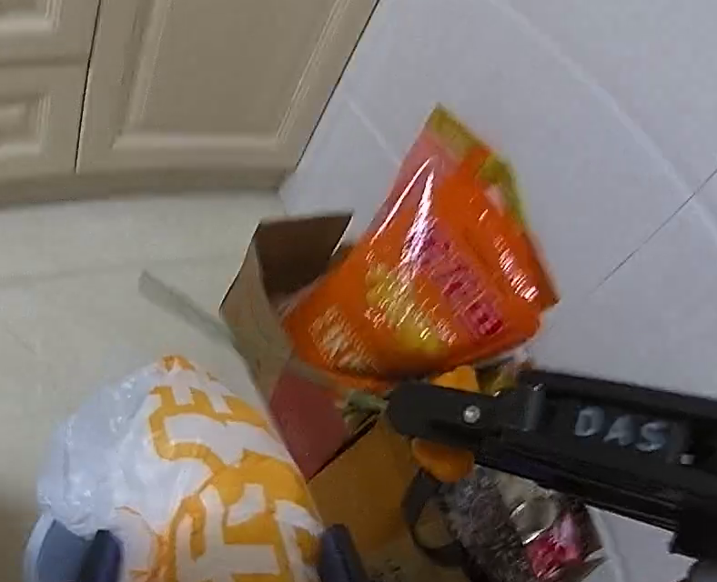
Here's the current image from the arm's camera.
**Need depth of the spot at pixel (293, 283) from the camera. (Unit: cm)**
90.6 cm

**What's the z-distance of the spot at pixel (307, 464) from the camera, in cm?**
74.8 cm

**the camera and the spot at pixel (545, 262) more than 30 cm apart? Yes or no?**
Yes

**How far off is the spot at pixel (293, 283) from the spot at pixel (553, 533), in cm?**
54.9 cm

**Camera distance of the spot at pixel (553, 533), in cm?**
56.6 cm

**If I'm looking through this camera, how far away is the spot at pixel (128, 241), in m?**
0.887 m

